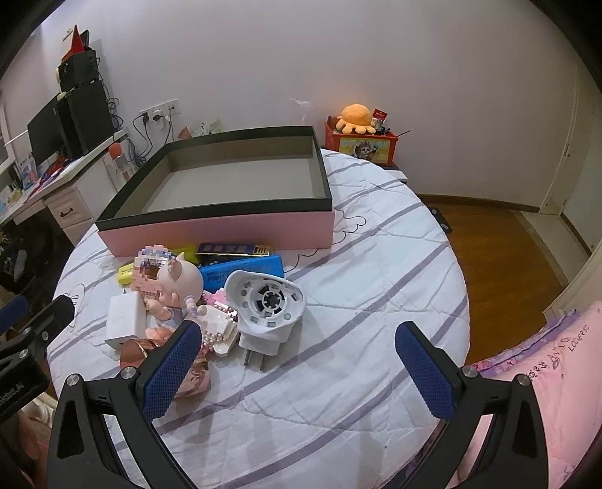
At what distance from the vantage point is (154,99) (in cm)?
86.0

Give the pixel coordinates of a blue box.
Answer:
(245, 266)

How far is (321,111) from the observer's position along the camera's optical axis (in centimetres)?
103.0

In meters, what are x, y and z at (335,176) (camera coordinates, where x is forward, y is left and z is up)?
(0.334, -0.059, 0.123)

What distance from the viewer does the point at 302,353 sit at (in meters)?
0.166

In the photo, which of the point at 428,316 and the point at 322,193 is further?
the point at 322,193

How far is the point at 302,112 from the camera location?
928mm

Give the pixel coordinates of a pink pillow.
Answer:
(546, 369)

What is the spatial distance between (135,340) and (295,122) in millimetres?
1164

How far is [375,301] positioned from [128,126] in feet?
4.940

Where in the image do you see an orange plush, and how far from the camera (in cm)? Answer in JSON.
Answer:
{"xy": [356, 119], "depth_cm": 90.7}

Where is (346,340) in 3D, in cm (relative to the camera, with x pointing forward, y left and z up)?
(17.1, -3.9, -6.4)

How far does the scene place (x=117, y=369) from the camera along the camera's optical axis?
147 millimetres

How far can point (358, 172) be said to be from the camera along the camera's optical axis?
0.341 meters

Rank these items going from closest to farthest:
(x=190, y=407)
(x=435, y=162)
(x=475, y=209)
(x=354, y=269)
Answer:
1. (x=190, y=407)
2. (x=354, y=269)
3. (x=435, y=162)
4. (x=475, y=209)

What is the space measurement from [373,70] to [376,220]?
112.0 centimetres

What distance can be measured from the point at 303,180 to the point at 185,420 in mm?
323

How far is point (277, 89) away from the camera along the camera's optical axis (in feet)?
3.052

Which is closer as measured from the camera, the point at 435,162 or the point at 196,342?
the point at 196,342

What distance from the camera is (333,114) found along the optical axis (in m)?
1.040
